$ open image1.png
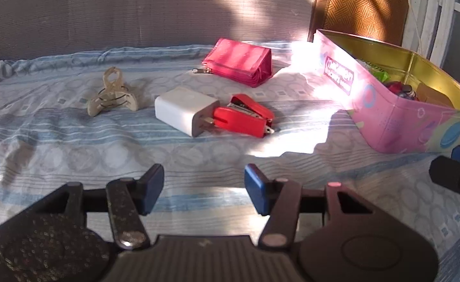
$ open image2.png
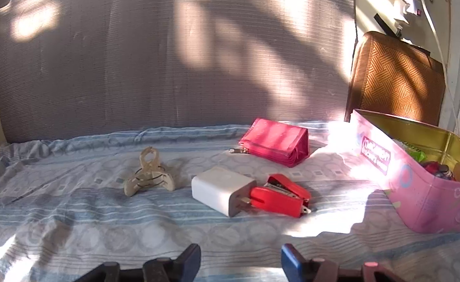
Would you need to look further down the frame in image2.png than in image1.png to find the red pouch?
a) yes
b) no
a) yes
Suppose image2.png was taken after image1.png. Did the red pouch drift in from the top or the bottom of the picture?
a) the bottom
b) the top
b) the top
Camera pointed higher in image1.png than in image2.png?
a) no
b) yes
a) no
